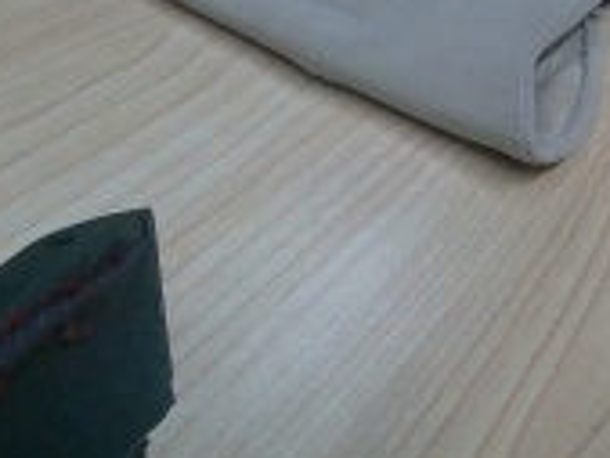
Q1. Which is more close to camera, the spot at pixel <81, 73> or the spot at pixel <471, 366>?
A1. The spot at pixel <471, 366>

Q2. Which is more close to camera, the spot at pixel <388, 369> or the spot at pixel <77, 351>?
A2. The spot at pixel <77, 351>

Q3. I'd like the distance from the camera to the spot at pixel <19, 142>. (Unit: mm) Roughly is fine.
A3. Around 176 millimetres

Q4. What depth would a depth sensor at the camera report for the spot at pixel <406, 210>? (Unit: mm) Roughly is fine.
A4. Around 163 millimetres

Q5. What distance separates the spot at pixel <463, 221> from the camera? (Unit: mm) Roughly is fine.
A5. Around 161 millimetres

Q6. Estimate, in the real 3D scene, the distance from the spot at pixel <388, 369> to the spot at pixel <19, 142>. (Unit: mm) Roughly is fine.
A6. Around 93 millimetres

